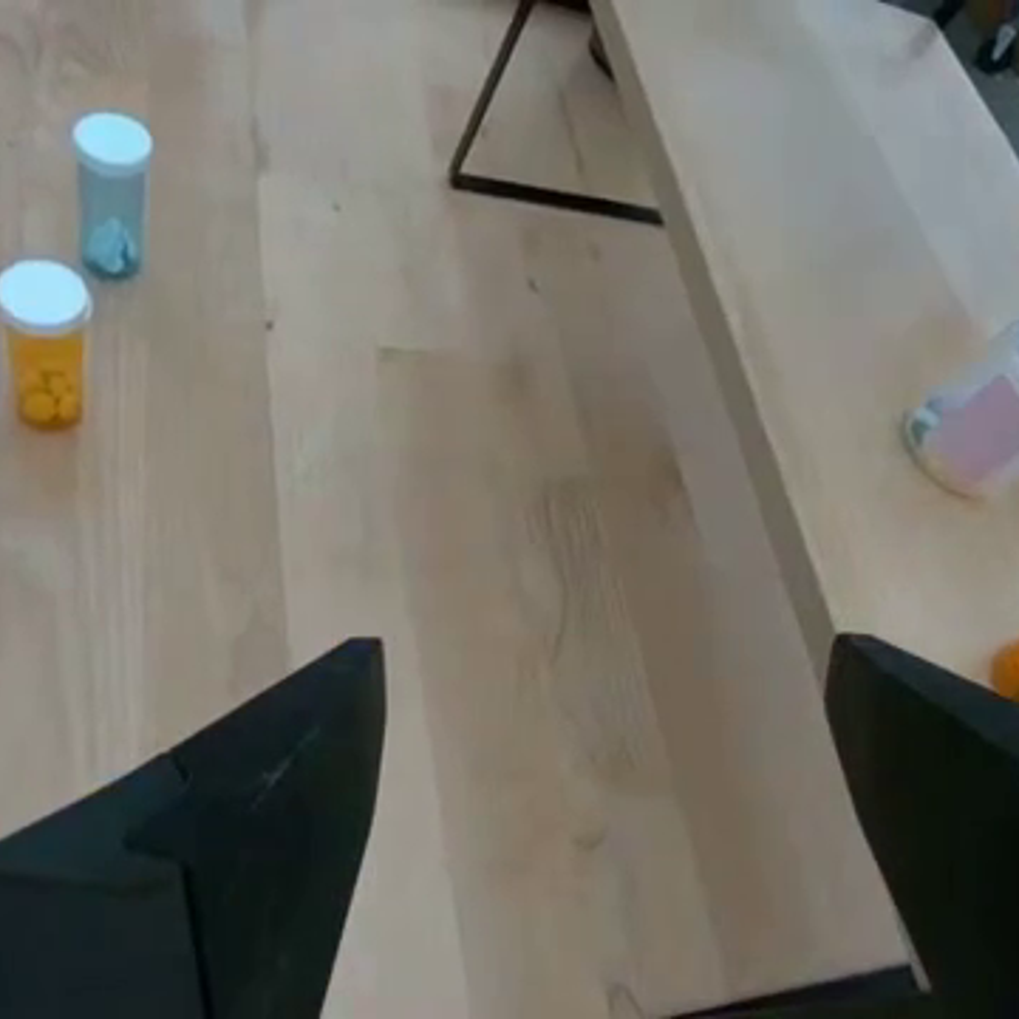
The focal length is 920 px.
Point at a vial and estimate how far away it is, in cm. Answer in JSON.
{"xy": [111, 142], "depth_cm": 32.6}
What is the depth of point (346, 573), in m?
0.34
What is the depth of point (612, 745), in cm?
35.1
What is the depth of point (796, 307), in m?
0.28
